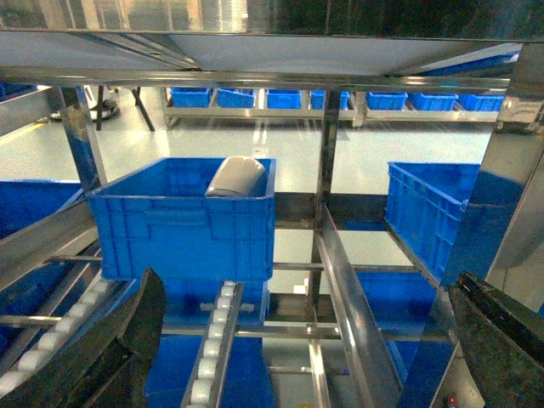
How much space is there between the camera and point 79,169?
0.973m

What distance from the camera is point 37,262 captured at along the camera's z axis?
0.752 m

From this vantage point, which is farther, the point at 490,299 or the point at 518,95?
the point at 518,95

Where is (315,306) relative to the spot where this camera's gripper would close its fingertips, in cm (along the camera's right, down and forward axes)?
(11.8, 31.5, 110.8)

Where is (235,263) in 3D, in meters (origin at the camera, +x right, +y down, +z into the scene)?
(-0.079, 0.096, 0.619)

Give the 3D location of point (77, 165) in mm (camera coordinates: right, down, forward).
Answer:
(-571, -129, 967)

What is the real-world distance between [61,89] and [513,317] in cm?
100.6

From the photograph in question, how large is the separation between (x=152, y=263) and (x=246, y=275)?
171 millimetres

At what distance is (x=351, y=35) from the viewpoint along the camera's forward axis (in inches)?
6.56

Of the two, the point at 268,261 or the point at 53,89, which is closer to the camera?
the point at 268,261

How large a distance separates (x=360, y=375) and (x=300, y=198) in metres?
0.613

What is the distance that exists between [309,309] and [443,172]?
63.0 cm

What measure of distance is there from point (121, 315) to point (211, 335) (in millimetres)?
462

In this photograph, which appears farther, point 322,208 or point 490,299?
point 322,208

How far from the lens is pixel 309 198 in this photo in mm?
1021

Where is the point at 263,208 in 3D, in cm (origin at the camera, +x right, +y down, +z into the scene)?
(-2.8, -0.4, 58.3)

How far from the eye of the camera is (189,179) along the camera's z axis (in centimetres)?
99.4

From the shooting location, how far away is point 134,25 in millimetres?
140

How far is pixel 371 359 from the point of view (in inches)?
18.26

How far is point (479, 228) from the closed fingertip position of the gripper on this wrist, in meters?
0.154

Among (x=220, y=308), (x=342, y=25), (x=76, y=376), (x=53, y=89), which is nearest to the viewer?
(x=76, y=376)

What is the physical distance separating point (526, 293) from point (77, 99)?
97.8 cm

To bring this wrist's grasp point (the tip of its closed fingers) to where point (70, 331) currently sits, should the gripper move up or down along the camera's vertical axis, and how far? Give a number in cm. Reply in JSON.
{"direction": "down", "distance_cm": 15.9}

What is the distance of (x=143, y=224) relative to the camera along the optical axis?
59.1 centimetres

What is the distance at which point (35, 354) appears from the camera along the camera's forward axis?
0.456 meters

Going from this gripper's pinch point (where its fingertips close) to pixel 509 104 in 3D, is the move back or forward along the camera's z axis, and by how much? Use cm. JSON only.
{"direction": "forward", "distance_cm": 8.0}

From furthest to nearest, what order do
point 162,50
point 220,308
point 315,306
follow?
point 315,306 > point 220,308 > point 162,50
